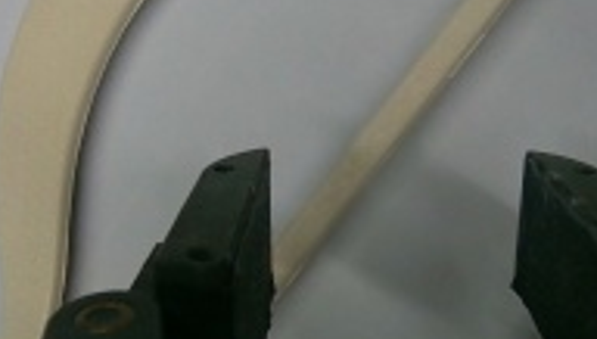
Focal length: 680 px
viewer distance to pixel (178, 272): 0.071 m
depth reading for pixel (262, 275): 0.089 m
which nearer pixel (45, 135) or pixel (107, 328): pixel (107, 328)
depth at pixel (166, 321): 0.073 m
